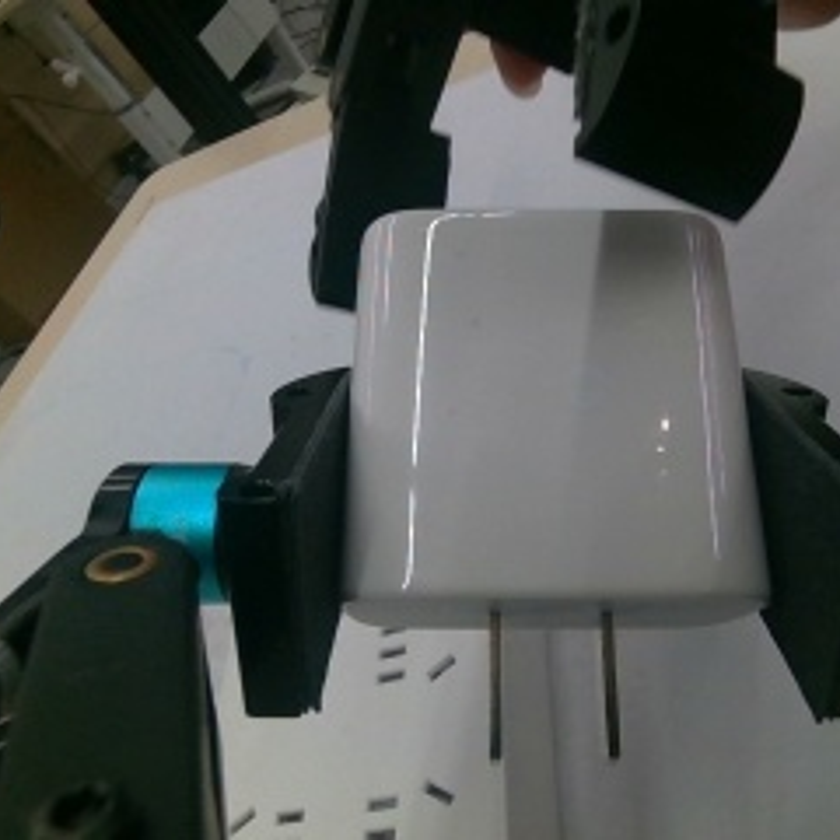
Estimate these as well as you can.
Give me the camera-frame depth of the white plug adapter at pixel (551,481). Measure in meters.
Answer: 0.090m.
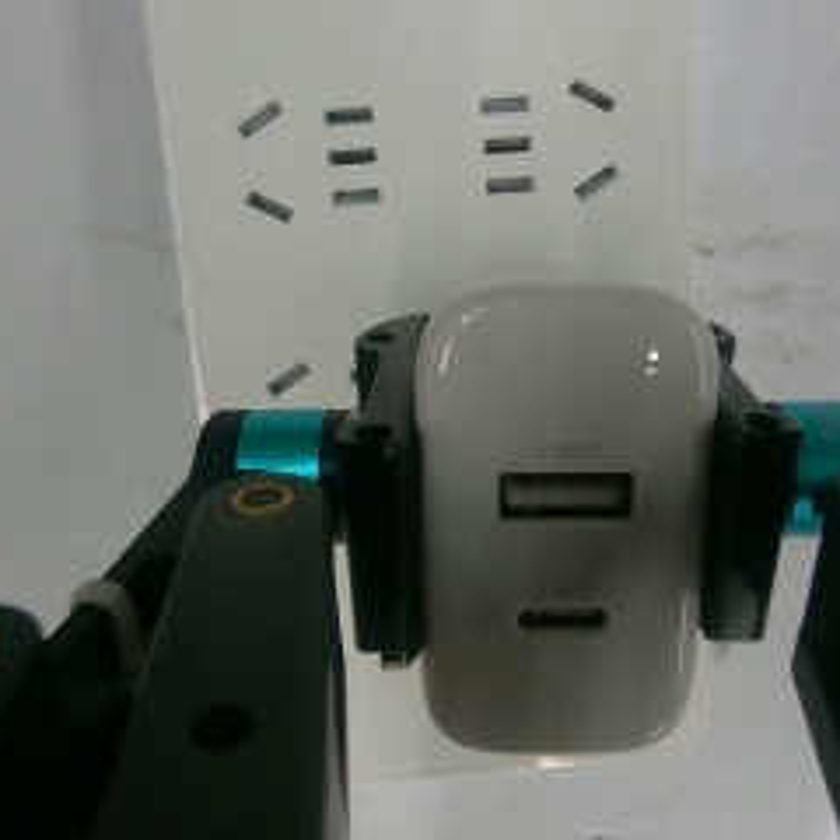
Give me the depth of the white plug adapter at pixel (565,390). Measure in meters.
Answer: 0.088m.
